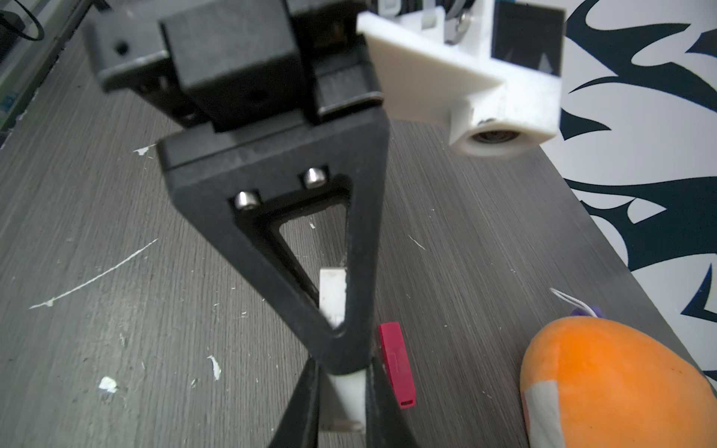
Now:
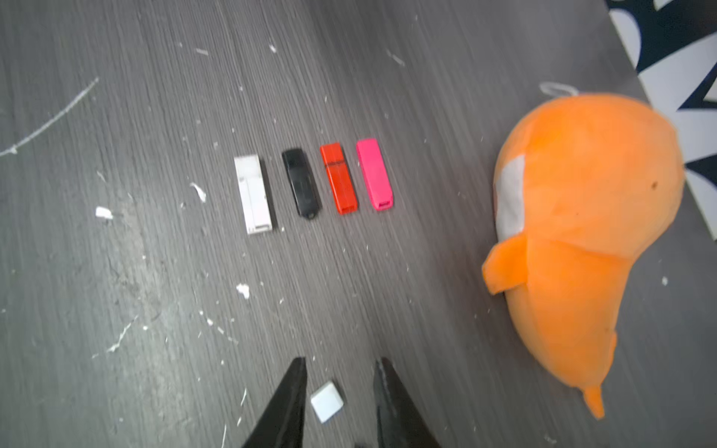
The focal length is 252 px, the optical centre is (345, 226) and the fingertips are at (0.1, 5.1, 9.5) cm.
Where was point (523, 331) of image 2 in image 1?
out of view
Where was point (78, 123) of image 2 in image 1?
[123, 279]
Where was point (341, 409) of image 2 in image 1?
out of view
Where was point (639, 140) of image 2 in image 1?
[681, 396]
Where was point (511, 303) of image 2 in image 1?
out of view
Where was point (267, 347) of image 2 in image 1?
out of view
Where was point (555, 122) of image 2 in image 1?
[583, 352]
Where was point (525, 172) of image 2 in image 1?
[561, 403]
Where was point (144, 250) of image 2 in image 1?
[134, 439]
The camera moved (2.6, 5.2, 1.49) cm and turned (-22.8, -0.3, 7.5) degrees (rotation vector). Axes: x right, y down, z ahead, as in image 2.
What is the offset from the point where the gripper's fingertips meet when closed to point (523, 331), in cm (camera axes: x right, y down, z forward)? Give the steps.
Match in image 1: out of view, so can't triangulate
Estimated depth ≈ 19.2 cm
Right of the camera ≈ 13.7 cm
Down from the camera ≈ 7.5 cm
From the fingertips = (right, down, depth) − fingertips = (13.7, 7.5, 19.2) − (0.1, 5.1, 9.5) = (13.6, 2.4, 9.7) cm
Would the fingertips close on that exact spot? no
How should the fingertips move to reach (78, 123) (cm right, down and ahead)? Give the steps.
Match in image 1: (123, 279)
Lens distortion: small, but non-square pixels can throw off triangulation
Estimated depth ≈ 18.1 cm
Right of the camera ≈ -19.2 cm
Down from the camera ≈ -7.0 cm
From the fingertips = (right, down, depth) − fingertips = (-19.2, -7.0, 18.1) − (0.1, 5.1, 9.5) = (-19.3, -12.1, 8.6) cm
Would the fingertips close on that exact spot? no
